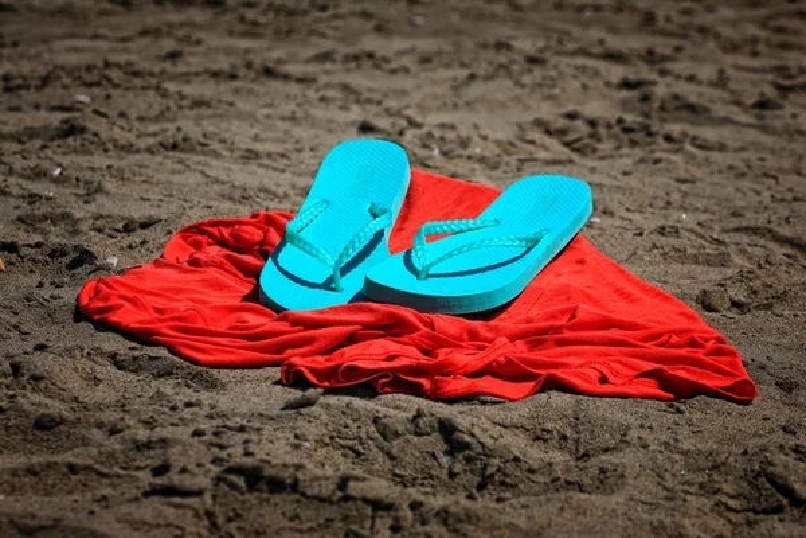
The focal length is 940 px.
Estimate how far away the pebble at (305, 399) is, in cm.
210.2
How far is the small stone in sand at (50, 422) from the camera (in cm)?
198.6
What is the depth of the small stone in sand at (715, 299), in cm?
275.2
